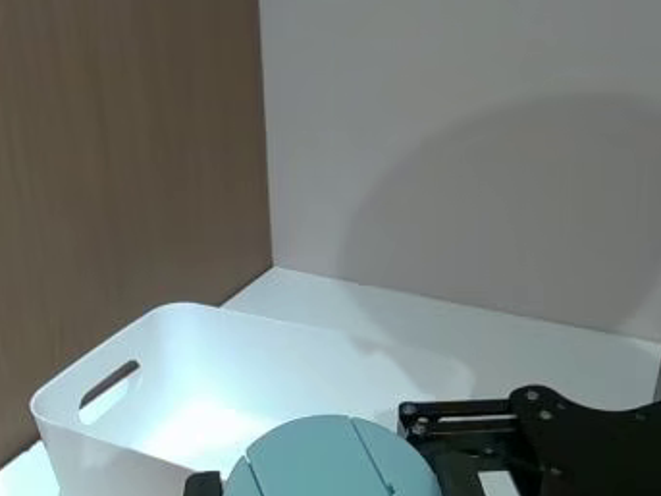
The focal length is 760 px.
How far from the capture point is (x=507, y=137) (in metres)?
0.789

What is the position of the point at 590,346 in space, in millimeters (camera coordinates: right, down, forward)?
(272, 103, 805)

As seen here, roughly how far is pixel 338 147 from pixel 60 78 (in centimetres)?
34.4

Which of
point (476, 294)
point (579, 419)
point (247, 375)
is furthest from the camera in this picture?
point (476, 294)

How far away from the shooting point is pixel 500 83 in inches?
30.43

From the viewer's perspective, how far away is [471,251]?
2.812 ft

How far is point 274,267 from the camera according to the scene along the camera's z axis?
998mm

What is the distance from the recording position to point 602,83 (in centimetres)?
72.9

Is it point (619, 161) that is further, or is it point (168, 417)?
point (619, 161)

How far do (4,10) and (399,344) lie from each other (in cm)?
50.1

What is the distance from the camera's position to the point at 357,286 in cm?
94.1

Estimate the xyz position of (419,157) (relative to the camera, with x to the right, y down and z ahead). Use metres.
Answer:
(0.097, -0.100, 0.844)

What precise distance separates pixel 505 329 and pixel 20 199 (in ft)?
1.700

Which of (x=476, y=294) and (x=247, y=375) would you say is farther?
(x=476, y=294)

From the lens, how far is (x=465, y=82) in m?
0.788

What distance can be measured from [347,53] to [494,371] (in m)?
0.375

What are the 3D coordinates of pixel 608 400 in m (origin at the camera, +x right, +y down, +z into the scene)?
(0.259, 0.143, 0.721)

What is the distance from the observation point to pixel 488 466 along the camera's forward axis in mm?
246

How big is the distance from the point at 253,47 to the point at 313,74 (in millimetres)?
80

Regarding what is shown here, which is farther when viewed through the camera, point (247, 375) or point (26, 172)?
point (247, 375)

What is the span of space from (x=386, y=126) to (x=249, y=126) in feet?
0.555

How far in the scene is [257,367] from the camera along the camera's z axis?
684 mm

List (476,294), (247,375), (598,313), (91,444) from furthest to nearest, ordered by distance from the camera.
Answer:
(476,294) → (598,313) → (247,375) → (91,444)
